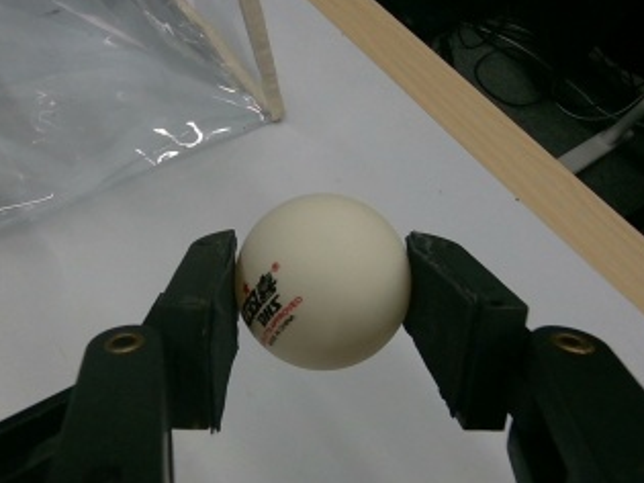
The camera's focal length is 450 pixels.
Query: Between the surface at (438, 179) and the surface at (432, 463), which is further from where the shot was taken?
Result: The farther one is the surface at (438, 179).
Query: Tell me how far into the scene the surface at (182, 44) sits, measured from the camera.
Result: I'd say 32.7cm.
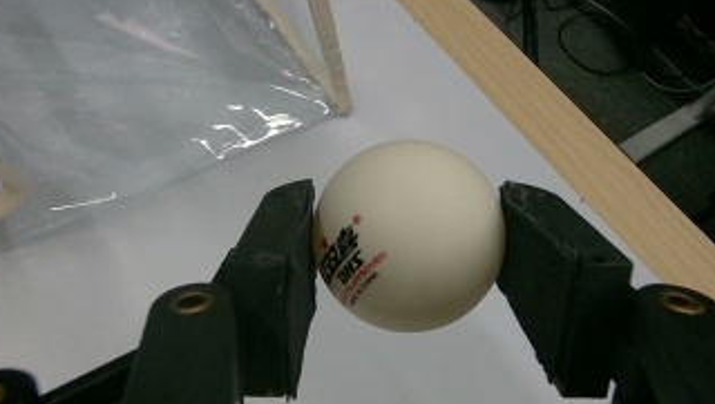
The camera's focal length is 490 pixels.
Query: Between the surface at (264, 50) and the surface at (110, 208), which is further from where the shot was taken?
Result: The farther one is the surface at (264, 50).
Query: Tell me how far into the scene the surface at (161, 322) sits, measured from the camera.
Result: I'd say 6.4cm.
